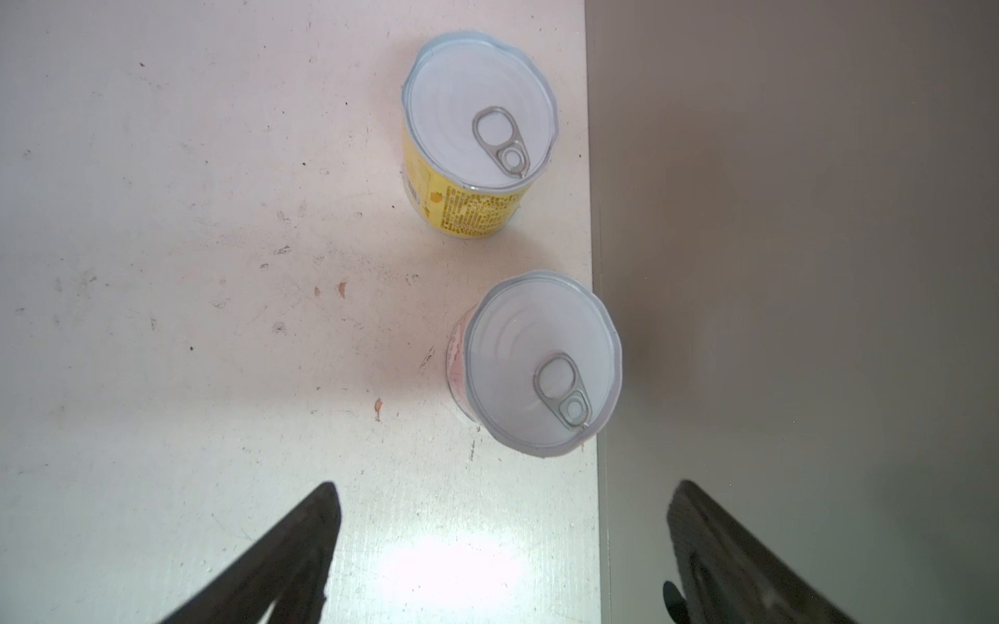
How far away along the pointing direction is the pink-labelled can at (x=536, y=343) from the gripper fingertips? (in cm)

6.8 cm

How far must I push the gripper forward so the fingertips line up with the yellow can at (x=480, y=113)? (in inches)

4.7 in

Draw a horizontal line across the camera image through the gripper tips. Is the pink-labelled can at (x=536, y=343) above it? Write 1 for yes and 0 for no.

1

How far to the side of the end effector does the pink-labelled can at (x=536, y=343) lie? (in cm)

right 1.6 cm

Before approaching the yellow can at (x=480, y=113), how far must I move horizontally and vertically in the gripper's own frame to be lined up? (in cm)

left 0.8 cm; up 9.0 cm

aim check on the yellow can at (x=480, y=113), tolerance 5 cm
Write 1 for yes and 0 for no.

0

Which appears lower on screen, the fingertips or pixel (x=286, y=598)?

pixel (x=286, y=598)

